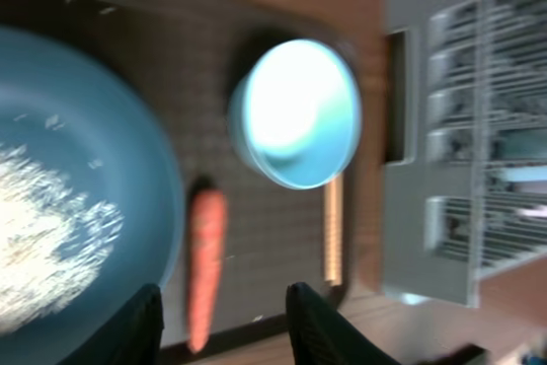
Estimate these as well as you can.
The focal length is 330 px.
1. With respect to the gripper's fingertips, which is farther: the bowl seen at x=296, y=97 or the carrot?
The bowl
2. Would a person carrying the carrot over to the rice have to move it toward the right or the left side of the photo?
Left
3. For moving the rice to the bowl seen at x=296, y=97, state the direction in the image: up or down.
Up
4. The bowl seen at x=296, y=97 is the target. Does the rice need to go farther from the camera or closer to it to reach it? Answer with one word.
Farther
